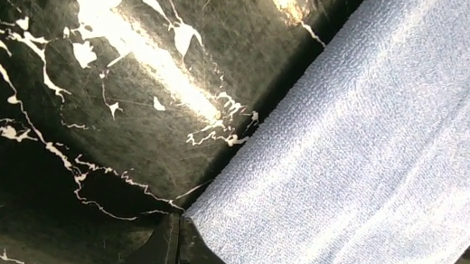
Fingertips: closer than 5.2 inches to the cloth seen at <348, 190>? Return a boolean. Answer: true
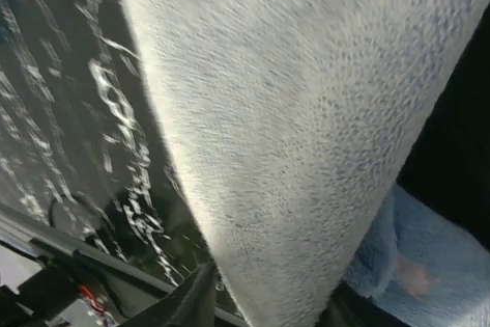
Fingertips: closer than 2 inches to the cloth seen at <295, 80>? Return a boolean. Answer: false
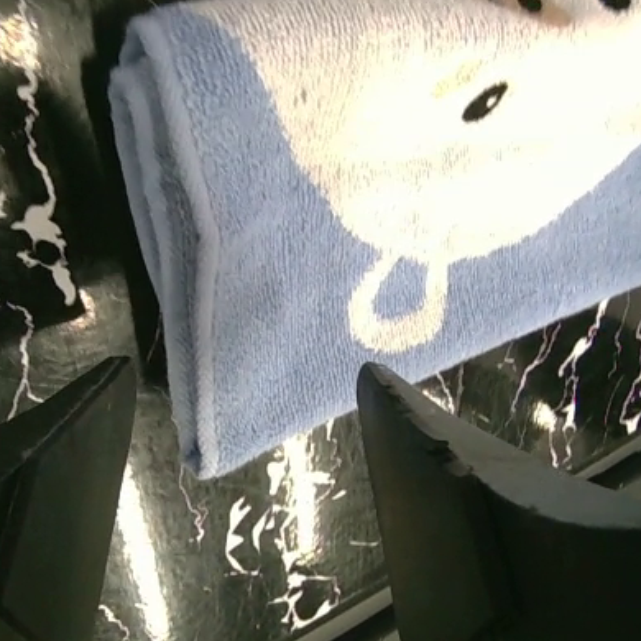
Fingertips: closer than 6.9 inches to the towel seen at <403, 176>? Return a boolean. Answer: true
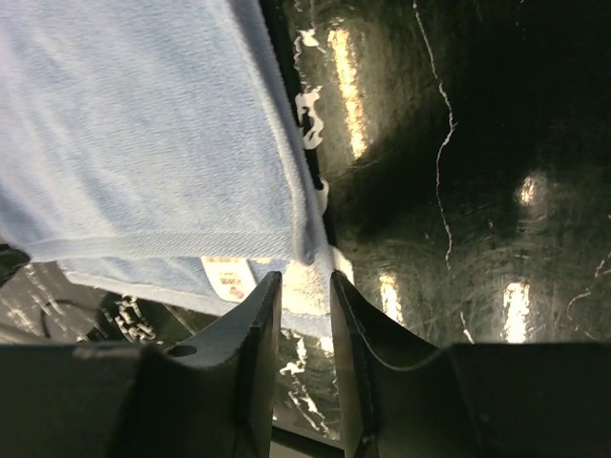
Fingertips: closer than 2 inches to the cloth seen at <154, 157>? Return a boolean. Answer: false
